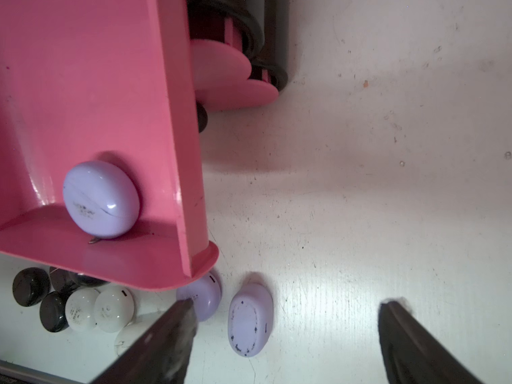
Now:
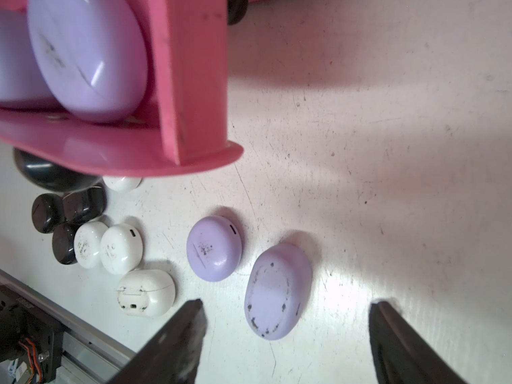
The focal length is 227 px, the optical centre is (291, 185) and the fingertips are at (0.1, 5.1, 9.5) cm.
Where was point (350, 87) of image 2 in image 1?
[284, 171]
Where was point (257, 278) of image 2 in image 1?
[233, 315]
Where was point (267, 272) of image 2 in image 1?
[240, 309]
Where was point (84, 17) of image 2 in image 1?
[101, 185]
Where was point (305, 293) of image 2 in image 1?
[270, 317]
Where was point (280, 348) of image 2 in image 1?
[257, 361]
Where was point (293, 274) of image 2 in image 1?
[259, 305]
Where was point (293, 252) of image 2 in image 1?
[258, 289]
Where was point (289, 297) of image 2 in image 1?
[258, 321]
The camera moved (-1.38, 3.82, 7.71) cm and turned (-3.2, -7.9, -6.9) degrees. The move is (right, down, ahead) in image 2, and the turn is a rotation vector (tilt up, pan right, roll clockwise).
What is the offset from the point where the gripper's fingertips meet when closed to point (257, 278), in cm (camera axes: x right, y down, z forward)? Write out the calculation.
Match in image 1: (233, 315)
Lens distortion: small, but non-square pixels can throw off triangulation
Depth ~ 15.5 cm
Right of the camera ~ -2.3 cm
Down from the camera ~ 5.9 cm
From the fingertips = (right, down, depth) - fingertips = (-2.3, 5.9, 15.5) - (0.1, 5.1, 9.5) = (-2.4, 0.8, 6.0) cm
Between the fingers? no
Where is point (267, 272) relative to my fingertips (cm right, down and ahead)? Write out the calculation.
Match in image 1: (240, 309)
Lens distortion: small, but non-square pixels can throw off triangulation
Depth ~ 15.3 cm
Right of the camera ~ -1.6 cm
Down from the camera ~ 5.5 cm
From the fingertips = (right, down, depth) - fingertips = (-1.6, 5.5, 15.3) - (0.1, 5.1, 9.5) = (-1.7, 0.4, 5.8) cm
Between the fingers? no
